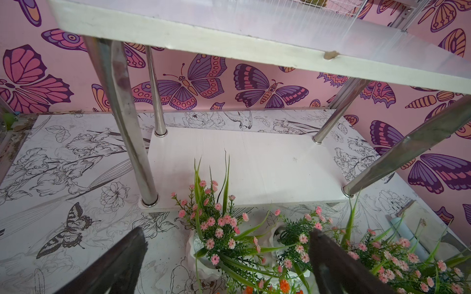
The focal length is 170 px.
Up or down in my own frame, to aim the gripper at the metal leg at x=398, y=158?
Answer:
down
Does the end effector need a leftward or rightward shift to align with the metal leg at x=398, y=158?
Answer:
right
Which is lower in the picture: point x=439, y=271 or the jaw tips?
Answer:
point x=439, y=271
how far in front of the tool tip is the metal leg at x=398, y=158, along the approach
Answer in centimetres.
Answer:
20.5
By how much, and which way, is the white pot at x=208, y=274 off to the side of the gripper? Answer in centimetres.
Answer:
left by 2.8
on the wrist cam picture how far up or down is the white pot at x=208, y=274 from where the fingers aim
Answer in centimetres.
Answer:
down by 18.2
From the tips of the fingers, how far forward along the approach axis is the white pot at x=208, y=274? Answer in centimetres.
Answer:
7.3
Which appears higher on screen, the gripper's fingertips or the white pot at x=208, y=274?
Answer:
the gripper's fingertips
